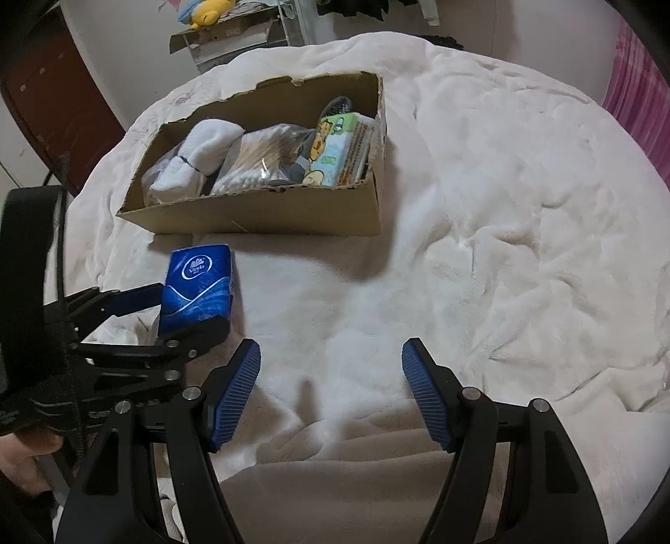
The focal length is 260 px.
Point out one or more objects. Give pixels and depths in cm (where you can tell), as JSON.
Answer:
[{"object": "box", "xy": [268, 213], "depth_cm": 16.6}, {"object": "cartoon tissue pack", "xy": [330, 151], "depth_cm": 14.5}, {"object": "yellow plush toy", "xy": [209, 15]}, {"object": "white blanket", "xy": [502, 234], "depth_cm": 18.2}]

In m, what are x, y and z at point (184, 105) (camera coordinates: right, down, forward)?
(-0.373, -0.428, 0.462)

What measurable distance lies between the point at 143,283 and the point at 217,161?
14.8 cm

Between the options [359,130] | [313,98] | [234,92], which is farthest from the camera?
[234,92]

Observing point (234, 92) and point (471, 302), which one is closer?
point (471, 302)

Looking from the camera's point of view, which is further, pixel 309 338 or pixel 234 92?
pixel 234 92

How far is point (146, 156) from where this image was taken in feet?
0.678

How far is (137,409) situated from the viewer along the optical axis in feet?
0.206

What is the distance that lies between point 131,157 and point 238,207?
1.726ft

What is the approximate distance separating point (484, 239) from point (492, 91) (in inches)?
13.53

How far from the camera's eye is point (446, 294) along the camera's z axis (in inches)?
6.77

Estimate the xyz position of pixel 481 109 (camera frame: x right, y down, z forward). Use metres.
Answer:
(0.214, -0.237, 0.266)

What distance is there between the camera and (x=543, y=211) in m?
0.184

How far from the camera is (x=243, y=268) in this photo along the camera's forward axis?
0.189m

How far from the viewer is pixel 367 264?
0.186 meters

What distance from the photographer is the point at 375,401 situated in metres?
0.149

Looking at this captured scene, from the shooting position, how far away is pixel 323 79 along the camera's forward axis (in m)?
0.171

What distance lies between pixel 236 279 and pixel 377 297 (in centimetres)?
10.5
